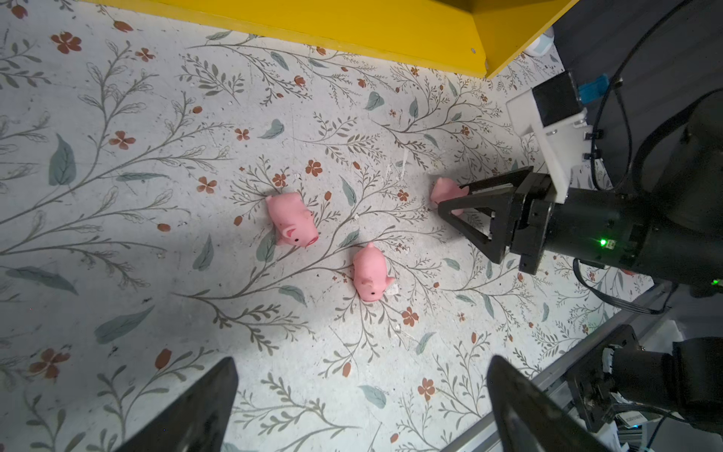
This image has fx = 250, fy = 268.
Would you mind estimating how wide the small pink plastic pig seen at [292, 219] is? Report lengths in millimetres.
31 millimeters
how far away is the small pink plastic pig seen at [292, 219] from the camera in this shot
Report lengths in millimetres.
199 millimeters
